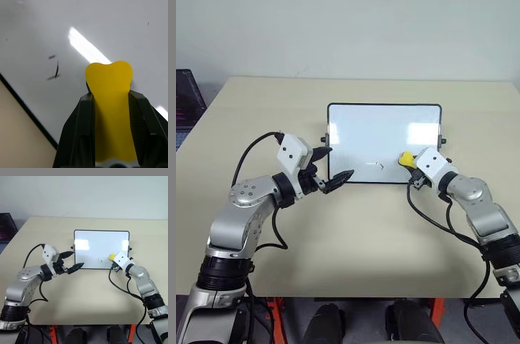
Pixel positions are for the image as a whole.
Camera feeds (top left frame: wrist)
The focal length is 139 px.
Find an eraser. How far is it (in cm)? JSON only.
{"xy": [109, 105], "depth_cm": 9.3}
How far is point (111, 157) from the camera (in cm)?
8.8
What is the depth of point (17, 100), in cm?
13.9
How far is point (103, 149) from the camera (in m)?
0.09
